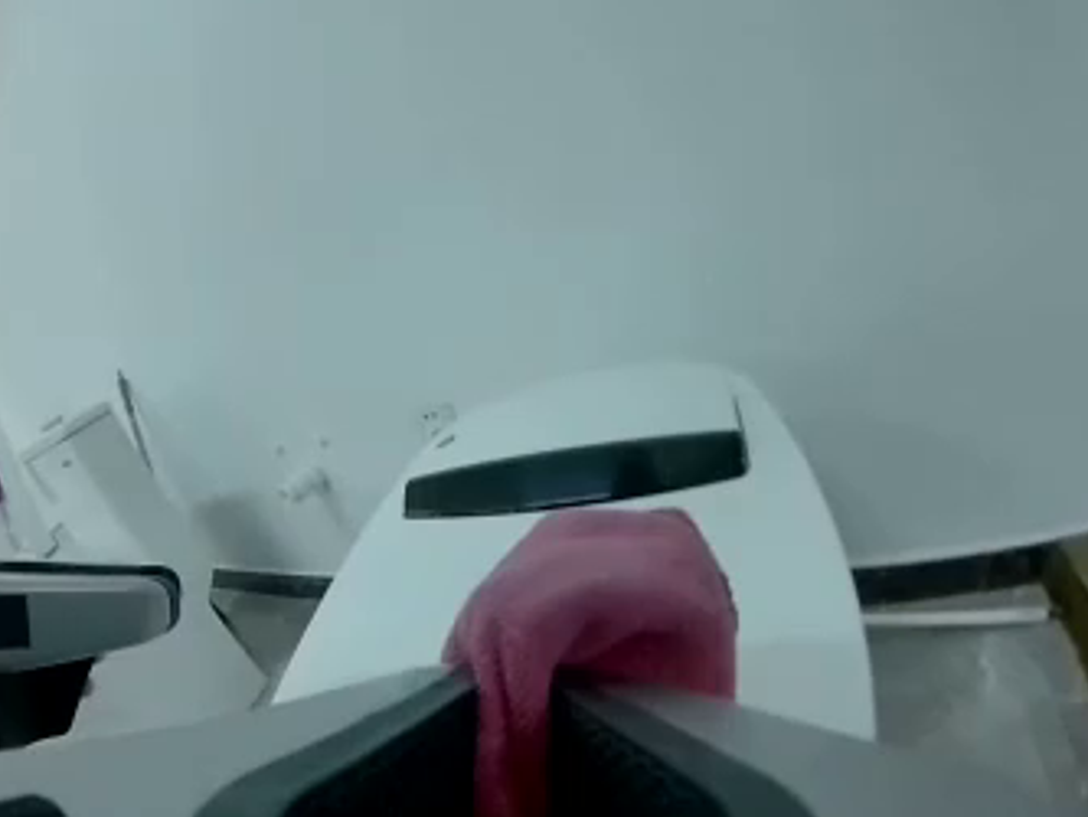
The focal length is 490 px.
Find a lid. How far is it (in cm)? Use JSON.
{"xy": [589, 416], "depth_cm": 44.5}
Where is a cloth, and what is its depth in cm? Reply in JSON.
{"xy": [540, 753], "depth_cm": 9.4}
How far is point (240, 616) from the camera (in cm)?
131.2
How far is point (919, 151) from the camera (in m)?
0.40
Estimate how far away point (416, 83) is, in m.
0.56
